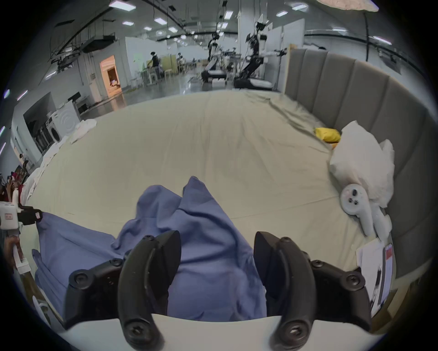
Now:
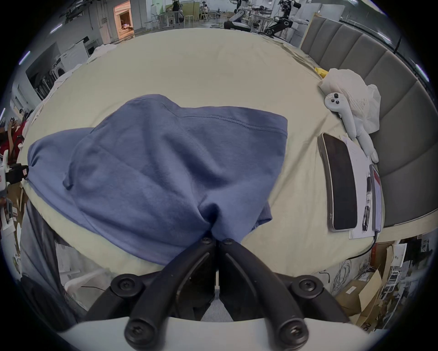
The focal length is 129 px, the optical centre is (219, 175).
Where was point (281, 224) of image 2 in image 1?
out of view
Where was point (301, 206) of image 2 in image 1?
out of view
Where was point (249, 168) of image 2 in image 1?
out of view
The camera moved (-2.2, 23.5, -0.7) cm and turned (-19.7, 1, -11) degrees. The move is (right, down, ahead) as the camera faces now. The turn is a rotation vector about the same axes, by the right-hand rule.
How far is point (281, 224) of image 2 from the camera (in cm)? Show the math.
Match in image 1: out of view, so can't triangulate
Depth by eye ≈ 12.3 cm
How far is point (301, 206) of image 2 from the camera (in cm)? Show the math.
Match in image 1: out of view, so can't triangulate
Depth by eye ≈ 13.2 cm
